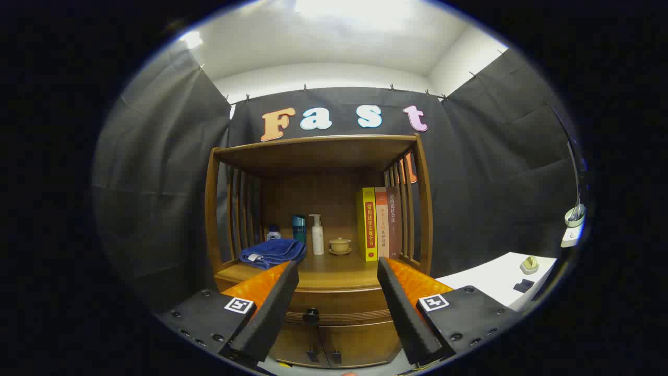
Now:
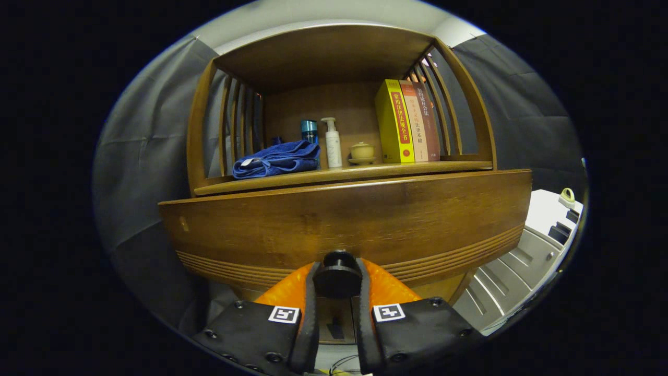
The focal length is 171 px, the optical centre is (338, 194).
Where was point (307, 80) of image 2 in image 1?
[300, 172]
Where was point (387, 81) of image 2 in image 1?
[364, 190]
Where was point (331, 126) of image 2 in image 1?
[316, 221]
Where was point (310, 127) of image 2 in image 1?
[299, 223]
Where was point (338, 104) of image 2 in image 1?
[325, 197]
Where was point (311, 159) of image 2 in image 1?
[299, 258]
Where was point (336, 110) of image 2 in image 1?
[323, 203]
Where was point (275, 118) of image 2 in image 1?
[271, 203]
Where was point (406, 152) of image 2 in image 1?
[370, 254]
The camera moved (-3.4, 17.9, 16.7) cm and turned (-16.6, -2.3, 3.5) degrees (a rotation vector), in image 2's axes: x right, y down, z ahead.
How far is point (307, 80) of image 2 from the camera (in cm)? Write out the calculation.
In image 1: (300, 172)
Lens distortion: too large to triangulate
Estimated depth ≈ 47.4 cm
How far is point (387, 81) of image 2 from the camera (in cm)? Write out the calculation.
In image 1: (364, 190)
Lens distortion: too large to triangulate
Estimated depth ≈ 35.8 cm
